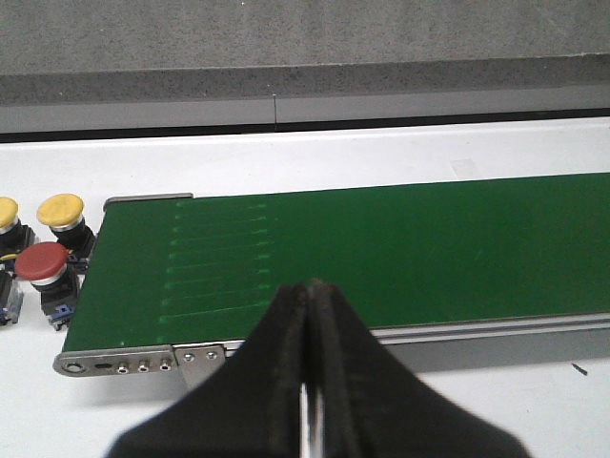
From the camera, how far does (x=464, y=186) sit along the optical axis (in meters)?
0.437

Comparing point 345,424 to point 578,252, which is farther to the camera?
point 578,252

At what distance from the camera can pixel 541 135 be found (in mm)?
610

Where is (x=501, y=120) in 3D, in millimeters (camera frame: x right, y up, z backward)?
(265, 118, -636)

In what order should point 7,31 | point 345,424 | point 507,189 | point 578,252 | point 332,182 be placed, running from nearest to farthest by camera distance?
point 345,424, point 578,252, point 507,189, point 332,182, point 7,31

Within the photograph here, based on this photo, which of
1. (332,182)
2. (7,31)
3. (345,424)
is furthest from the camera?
(7,31)

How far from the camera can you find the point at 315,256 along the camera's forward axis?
1.244 feet

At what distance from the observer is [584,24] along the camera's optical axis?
2.057 feet

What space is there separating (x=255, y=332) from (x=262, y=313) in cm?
25.7

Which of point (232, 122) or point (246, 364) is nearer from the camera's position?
point (246, 364)

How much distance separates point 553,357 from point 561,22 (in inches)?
18.27

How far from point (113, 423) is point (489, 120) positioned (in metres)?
0.557

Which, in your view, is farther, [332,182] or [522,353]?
[332,182]

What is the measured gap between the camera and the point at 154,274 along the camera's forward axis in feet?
1.203

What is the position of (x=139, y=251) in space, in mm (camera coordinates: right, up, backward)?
(-136, -35, -384)

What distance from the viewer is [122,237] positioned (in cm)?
39.5

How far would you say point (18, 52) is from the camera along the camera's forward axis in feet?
1.858

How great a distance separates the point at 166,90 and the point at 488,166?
1.303 ft

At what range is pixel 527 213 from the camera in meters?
0.413

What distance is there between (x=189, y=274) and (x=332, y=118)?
12.95 inches

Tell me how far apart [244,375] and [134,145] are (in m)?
0.570

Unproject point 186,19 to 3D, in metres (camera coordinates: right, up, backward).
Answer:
(-0.161, 0.254, -0.634)

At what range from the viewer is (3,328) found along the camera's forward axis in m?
0.409
